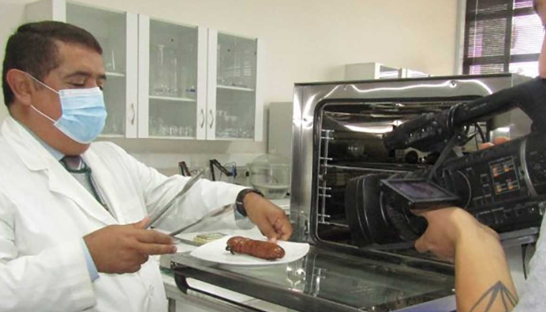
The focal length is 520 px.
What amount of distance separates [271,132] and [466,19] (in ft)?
11.1

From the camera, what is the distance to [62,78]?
53.8 inches

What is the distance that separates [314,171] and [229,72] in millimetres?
1901

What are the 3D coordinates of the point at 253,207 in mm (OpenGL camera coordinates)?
(-57, -152, -1556)

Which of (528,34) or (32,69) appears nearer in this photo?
(32,69)

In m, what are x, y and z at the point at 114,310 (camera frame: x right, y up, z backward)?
(-0.39, -0.38, -1.29)

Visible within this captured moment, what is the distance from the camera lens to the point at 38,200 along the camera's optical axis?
49.3 inches

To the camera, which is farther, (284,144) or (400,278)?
(284,144)

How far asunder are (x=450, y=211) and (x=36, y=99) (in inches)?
42.8

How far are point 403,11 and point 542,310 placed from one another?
4960 millimetres

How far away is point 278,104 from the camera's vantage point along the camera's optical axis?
3715 mm

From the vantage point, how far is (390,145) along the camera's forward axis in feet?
3.66

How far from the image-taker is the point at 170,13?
3.24 m

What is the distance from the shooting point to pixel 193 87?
3.02 m

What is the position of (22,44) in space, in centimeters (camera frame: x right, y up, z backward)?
(-66, 29, -136)

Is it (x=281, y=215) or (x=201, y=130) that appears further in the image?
(x=201, y=130)

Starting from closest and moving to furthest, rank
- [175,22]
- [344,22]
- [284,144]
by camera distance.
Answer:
[175,22] → [284,144] → [344,22]

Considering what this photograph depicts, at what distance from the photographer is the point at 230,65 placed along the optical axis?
130 inches

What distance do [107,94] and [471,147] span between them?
2035mm

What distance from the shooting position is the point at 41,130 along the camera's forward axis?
4.55ft

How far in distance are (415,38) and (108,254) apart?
473cm

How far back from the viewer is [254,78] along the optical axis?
3.33 metres

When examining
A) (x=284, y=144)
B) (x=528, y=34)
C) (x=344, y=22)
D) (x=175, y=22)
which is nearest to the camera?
(x=175, y=22)
